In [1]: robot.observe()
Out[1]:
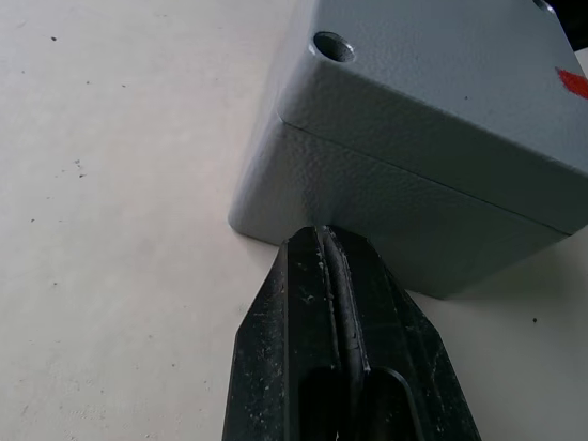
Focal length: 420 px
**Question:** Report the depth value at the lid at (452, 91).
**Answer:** The lid at (452, 91) sits about 0.07 m away.

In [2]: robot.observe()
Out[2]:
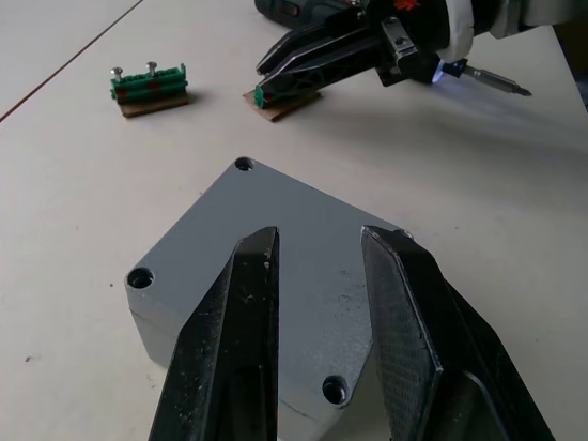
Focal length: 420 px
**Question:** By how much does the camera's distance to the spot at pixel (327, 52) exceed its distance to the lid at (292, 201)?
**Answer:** 0.08 m.

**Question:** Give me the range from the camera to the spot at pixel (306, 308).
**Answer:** The depth is 0.13 m.

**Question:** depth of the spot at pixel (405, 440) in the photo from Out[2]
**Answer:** The depth is 0.07 m.

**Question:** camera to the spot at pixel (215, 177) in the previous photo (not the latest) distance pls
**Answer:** 0.12 m or so.

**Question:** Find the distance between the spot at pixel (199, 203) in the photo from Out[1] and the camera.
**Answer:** Close to 0.11 m.

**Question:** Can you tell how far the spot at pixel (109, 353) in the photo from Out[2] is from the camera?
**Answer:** The camera is 0.17 m from the spot at pixel (109, 353) in the photo from Out[2].

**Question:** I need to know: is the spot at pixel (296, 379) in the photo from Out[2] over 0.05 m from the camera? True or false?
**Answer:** True.

